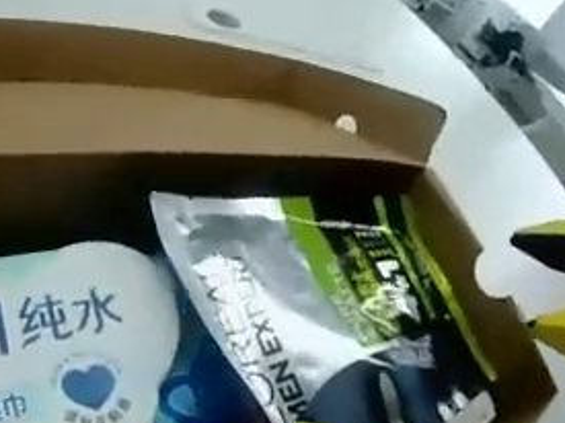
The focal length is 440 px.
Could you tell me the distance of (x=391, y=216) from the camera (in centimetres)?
23.0

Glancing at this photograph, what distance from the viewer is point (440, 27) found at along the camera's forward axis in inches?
168.33

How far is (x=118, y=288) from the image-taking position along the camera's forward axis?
13.6 cm

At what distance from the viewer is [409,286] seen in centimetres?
19.7

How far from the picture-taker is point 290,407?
123 millimetres

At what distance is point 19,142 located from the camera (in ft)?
0.416

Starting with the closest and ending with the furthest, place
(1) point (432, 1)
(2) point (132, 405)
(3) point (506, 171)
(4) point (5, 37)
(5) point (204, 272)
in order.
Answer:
(2) point (132, 405) < (5) point (204, 272) < (4) point (5, 37) < (3) point (506, 171) < (1) point (432, 1)

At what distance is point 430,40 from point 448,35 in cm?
403.0

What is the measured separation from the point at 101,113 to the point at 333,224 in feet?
0.397

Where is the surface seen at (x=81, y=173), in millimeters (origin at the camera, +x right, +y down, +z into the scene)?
(-69, -14, 138)

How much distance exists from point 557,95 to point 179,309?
8.343ft

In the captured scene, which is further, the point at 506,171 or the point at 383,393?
the point at 506,171

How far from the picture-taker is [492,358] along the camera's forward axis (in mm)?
205

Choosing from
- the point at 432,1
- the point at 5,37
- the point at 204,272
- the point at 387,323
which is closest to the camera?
the point at 204,272

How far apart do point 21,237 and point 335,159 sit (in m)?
0.141

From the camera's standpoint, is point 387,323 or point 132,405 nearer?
point 132,405

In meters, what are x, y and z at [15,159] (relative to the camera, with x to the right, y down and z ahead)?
(-0.085, -0.018, 0.120)

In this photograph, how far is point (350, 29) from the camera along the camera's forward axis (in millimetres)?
636

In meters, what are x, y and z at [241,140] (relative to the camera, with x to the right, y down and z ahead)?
(-0.018, -0.031, 0.189)

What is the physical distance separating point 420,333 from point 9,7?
40.0 cm

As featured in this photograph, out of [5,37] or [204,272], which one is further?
[5,37]

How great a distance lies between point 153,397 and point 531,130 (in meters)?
2.488

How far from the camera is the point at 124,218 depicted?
163mm
